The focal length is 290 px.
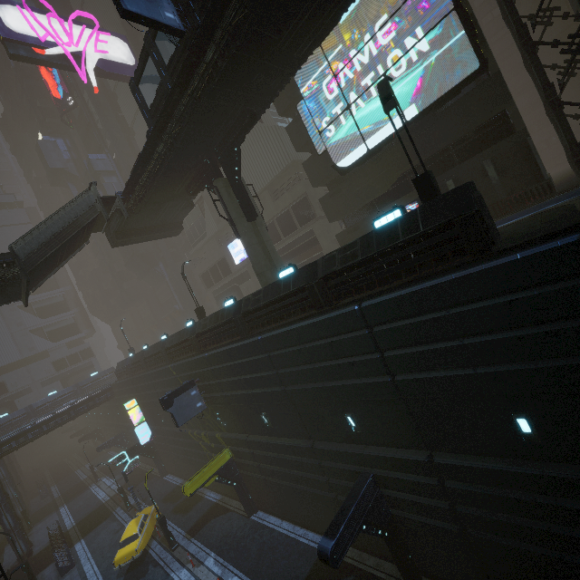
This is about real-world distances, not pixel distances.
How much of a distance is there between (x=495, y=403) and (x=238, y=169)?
1626cm

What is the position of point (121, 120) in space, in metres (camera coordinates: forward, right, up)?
(50.91, -29.51, 29.67)

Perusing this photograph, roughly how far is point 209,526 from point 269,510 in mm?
5215

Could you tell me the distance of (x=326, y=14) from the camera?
12.1 meters

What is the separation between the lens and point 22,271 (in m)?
15.3

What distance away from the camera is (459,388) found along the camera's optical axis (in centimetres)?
880

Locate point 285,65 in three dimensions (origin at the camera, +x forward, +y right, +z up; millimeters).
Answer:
(13852, -195, 10713)

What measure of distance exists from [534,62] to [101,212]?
26.4 m

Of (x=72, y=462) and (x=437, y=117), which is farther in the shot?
(x=72, y=462)

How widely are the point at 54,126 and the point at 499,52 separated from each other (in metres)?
80.1

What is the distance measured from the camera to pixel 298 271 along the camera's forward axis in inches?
508

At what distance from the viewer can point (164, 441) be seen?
30406 millimetres

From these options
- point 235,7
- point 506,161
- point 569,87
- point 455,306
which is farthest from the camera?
point 569,87

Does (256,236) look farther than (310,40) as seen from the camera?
Yes

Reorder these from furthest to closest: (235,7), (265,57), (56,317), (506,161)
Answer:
(56,317), (506,161), (265,57), (235,7)

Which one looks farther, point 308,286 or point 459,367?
point 308,286

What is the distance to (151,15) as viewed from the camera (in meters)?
10.6

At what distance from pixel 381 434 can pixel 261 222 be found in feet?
43.8

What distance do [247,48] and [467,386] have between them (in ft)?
49.2

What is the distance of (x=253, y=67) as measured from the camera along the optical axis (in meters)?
13.1

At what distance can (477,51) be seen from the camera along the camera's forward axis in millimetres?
13867

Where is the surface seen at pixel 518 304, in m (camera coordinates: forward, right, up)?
(7.21, 5.69, -0.37)

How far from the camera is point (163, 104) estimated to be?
13922 millimetres
